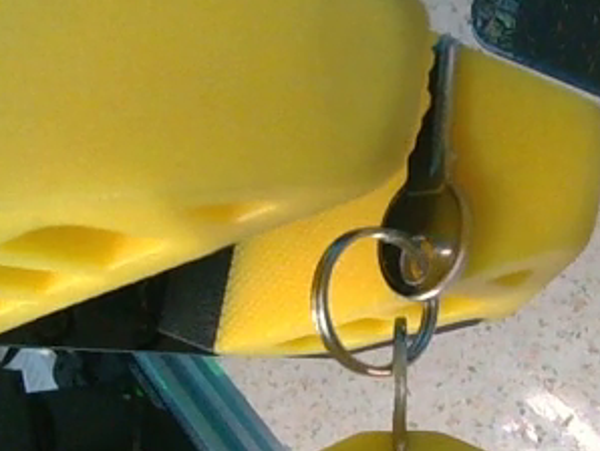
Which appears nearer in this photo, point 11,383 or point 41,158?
point 41,158

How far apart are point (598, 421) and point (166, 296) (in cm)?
22.5

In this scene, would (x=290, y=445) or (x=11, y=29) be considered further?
(x=290, y=445)

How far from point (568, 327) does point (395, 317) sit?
225 millimetres

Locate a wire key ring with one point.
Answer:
(319, 296)

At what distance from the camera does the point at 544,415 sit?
0.311 metres

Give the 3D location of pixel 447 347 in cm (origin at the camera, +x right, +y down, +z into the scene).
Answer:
(6.6, 5.4, 34.7)

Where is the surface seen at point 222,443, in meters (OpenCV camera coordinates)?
(-0.043, 0.124, 0.464)

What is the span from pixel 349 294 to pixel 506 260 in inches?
0.92

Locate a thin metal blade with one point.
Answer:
[399,403]

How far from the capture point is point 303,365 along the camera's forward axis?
0.417m

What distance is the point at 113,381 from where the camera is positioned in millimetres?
533

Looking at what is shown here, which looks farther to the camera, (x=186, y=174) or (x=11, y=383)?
(x=11, y=383)

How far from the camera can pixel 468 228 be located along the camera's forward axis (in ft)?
0.264

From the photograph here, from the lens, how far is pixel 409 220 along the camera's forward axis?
88 millimetres

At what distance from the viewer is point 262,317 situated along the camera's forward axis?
0.111 metres

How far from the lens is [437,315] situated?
0.101 metres

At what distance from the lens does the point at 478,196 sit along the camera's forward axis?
3.20 inches

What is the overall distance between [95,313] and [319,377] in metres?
0.294
